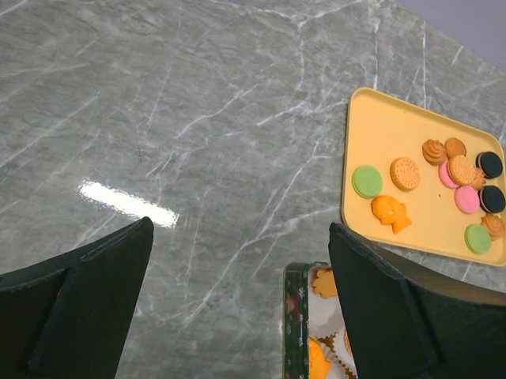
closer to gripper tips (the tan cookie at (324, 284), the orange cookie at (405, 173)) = The tan cookie.
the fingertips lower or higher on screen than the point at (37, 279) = Higher.
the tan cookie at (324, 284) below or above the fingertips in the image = Below.
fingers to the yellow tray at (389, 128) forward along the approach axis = 28.9 cm.
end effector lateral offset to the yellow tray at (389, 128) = Right 20.8 cm.
